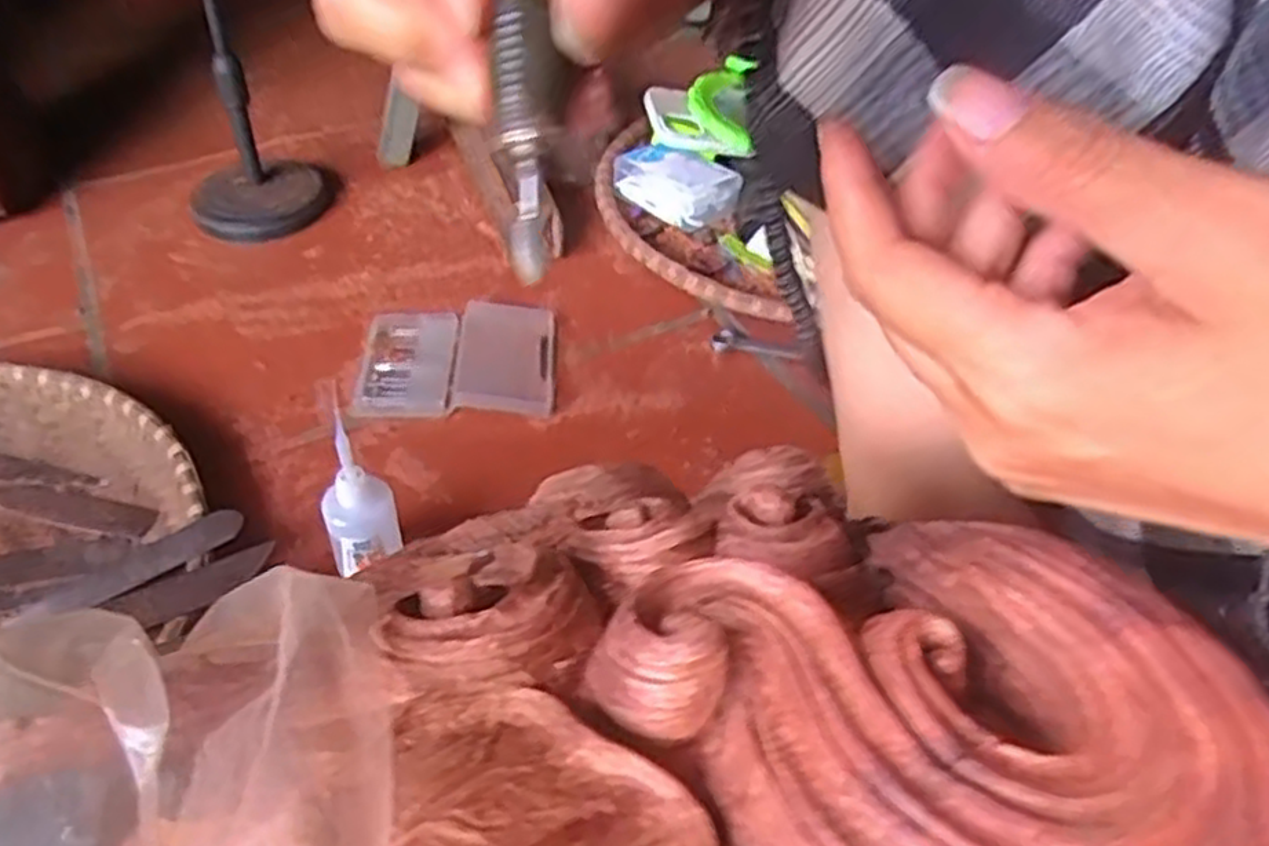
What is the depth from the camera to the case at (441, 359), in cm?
62.2
